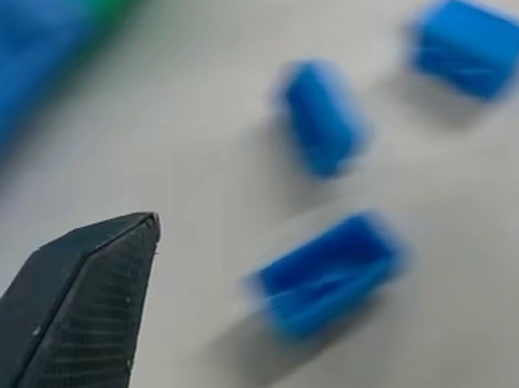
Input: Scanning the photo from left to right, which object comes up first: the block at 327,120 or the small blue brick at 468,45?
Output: the block
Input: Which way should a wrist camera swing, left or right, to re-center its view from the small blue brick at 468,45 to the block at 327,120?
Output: left
